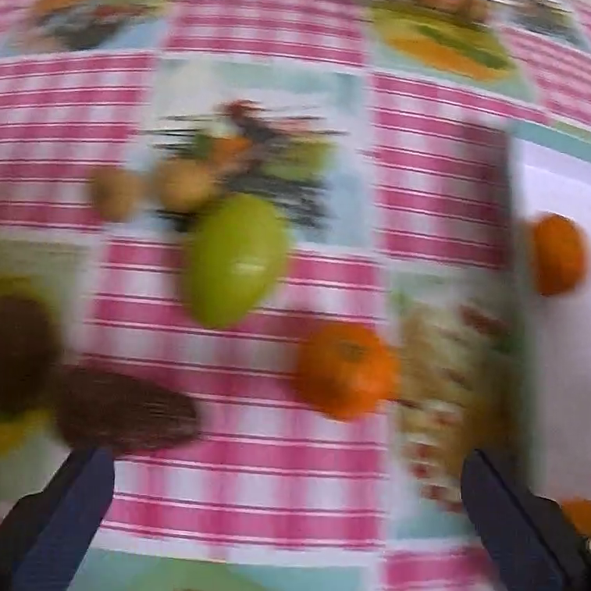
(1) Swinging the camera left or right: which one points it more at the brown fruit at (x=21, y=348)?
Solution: Left
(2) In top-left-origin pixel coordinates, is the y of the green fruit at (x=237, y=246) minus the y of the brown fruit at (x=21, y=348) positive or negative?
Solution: Negative
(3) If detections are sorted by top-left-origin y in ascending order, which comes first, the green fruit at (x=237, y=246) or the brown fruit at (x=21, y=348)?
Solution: The green fruit
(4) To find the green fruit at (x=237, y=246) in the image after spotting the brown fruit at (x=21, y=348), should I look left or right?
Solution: Right
